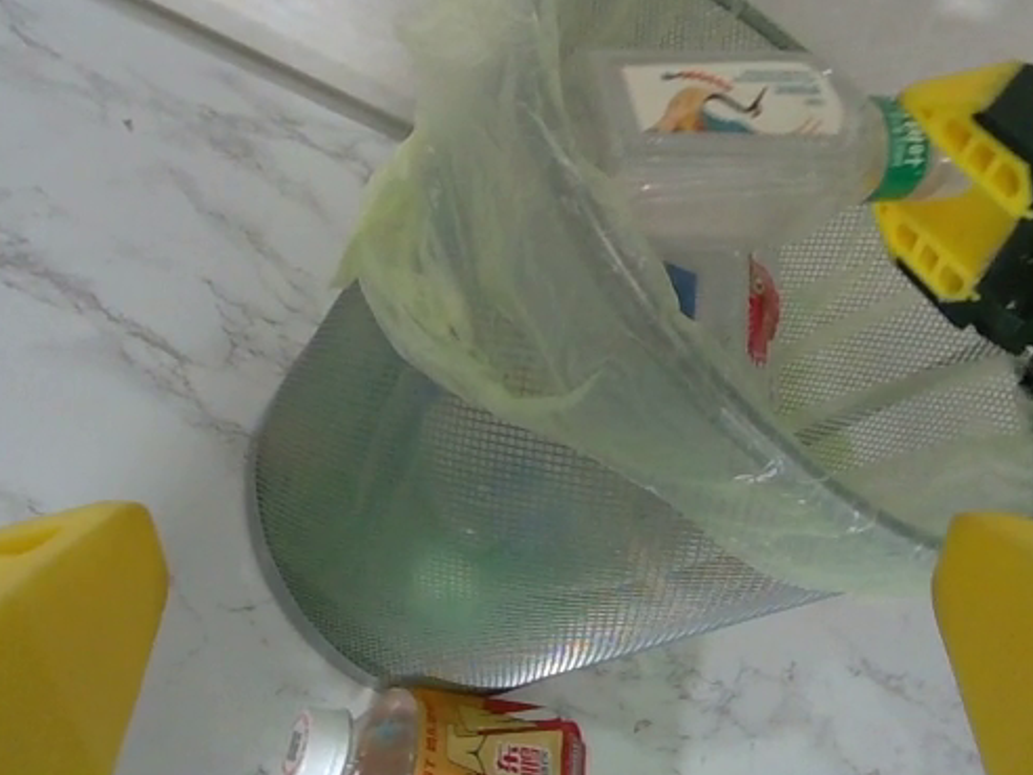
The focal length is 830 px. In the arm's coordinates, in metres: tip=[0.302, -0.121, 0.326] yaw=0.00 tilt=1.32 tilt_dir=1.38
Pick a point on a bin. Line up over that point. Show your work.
Bin: pixel (565, 530)
Where the gripper would land: below the image
Offset right in the image ≈ 0.091 m
Offset up in the image ≈ 0.077 m
Image right, in the arm's axes = (cos(yaw), sin(yaw)) = (cos(0.00), sin(0.00)) = (1.000, 0.000)
Image up, in the arm's axes = (-sin(yaw), cos(yaw)) = (0.000, 1.000)
Move = offset right × image right + offset up × image up = 0.091 × (1.000, 0.000) + 0.077 × (0.000, 1.000) = (0.091, 0.077) m
Target = tip + move = (0.302, -0.121) + (0.091, 0.077) = (0.393, -0.044) m
Distance to move = √(0.091² + 0.077²) = 0.119 m
Already lined up (within 0.02 m)? 0.119 ≥ 0.02, so no
